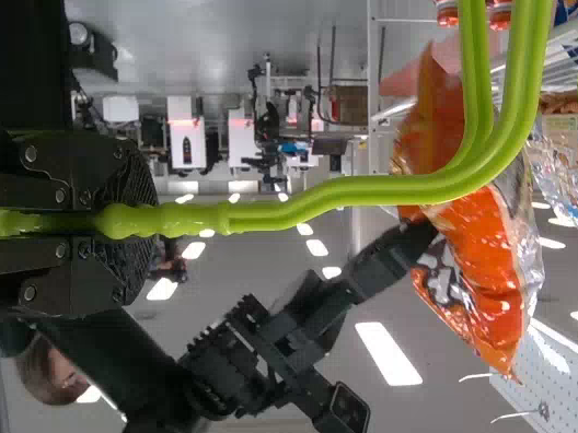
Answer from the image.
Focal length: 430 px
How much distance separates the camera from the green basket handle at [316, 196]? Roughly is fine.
14 cm.
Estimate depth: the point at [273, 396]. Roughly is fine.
34 cm.
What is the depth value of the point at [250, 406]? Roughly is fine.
34 cm.
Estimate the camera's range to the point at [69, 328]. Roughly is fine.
40 cm.
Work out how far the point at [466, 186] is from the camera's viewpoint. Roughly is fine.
13 cm.
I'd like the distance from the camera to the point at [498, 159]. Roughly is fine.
13 cm.
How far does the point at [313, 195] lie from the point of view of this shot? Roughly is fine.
14 cm.
